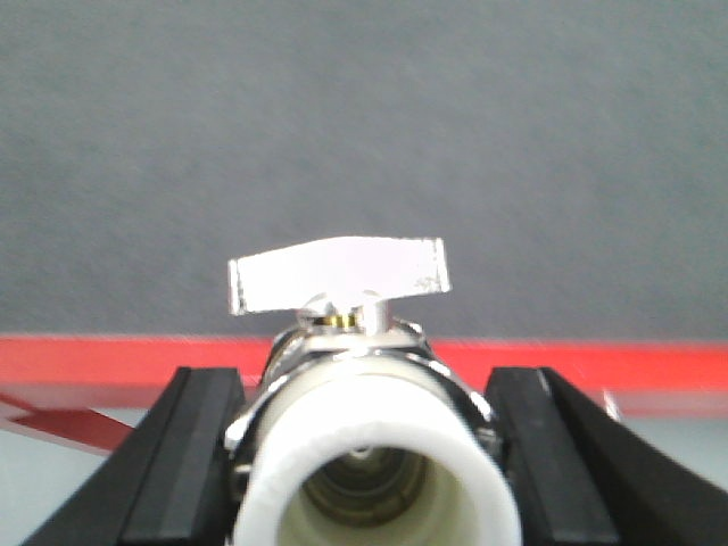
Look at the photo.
[request] Compare the depth of the spot at pixel 325,349 and the spot at pixel 284,191. Which is farther?
[reply] Between the spot at pixel 325,349 and the spot at pixel 284,191, the greater distance from the camera belongs to the spot at pixel 284,191.
[request] Which one is farther, camera-wise: the spot at pixel 296,125 or the spot at pixel 75,339?
[reply] Comparing the spot at pixel 296,125 with the spot at pixel 75,339, the object at greater depth is the spot at pixel 296,125.
[request] Is the camera closer to the spot at pixel 192,80 than to the spot at pixel 588,333?
[reply] No
